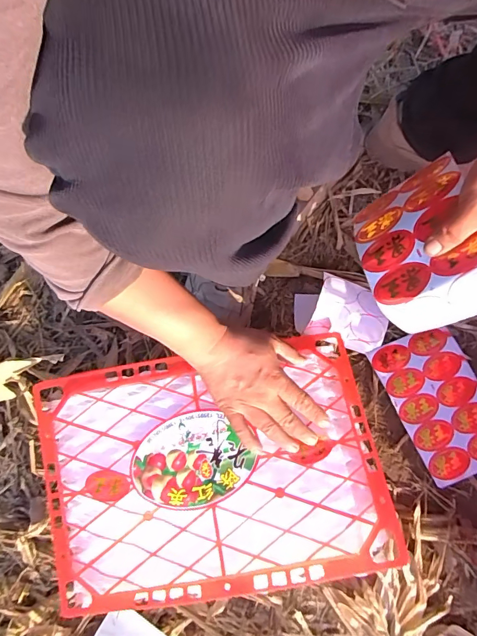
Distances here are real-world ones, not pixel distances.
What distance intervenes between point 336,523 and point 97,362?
0.406 metres

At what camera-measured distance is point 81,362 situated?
0.658 m

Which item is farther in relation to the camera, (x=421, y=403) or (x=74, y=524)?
(x=421, y=403)

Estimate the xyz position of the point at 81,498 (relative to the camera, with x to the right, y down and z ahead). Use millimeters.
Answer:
(-194, 223, 504)

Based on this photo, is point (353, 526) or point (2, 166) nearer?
point (2, 166)

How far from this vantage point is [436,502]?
537 millimetres

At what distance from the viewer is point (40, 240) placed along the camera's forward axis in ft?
1.088

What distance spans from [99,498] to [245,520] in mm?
180

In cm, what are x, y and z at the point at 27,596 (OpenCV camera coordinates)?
(-28.1, 37.1, 54.4)

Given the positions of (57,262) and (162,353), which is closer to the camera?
(57,262)

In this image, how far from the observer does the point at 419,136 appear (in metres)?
0.600

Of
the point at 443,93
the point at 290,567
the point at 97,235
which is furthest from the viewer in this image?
the point at 443,93

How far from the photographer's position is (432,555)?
523 mm

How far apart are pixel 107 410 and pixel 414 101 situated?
61.8cm

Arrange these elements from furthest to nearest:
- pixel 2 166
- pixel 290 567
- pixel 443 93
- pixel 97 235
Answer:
pixel 443 93
pixel 290 567
pixel 2 166
pixel 97 235

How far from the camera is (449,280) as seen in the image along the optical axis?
37.7 cm

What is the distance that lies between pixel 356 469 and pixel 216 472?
0.170m

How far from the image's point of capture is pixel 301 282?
25.90 inches

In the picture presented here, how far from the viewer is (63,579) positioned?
502mm

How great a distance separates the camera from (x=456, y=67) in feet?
1.772

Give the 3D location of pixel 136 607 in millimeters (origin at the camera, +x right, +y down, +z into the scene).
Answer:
(-122, 347, 490)

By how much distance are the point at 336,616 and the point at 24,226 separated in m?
0.561

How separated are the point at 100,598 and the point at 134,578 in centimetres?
5.4
